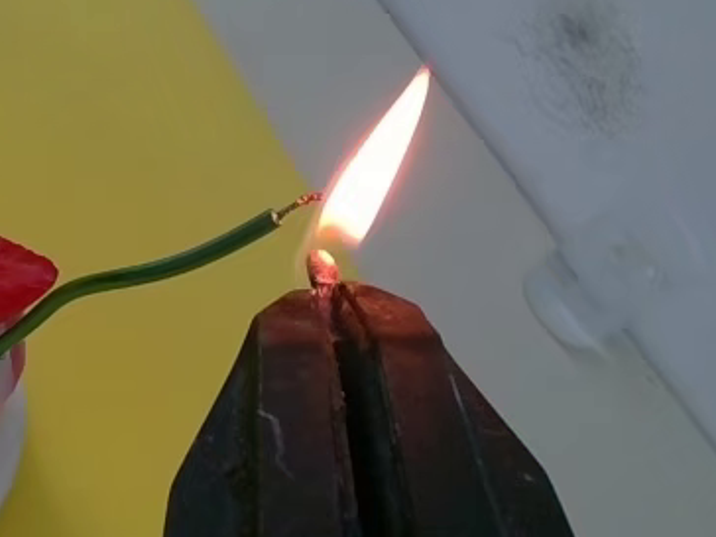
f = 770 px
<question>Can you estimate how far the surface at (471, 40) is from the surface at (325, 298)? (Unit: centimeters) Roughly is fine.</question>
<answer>59cm</answer>
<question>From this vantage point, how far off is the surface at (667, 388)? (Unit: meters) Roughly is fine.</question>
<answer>0.58m</answer>
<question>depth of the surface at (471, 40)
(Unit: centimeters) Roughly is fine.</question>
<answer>64cm</answer>
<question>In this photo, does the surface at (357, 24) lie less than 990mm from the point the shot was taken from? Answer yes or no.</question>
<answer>Yes</answer>
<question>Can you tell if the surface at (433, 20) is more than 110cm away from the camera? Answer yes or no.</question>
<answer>No</answer>
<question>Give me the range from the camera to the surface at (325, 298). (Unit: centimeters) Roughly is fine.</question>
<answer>9cm</answer>
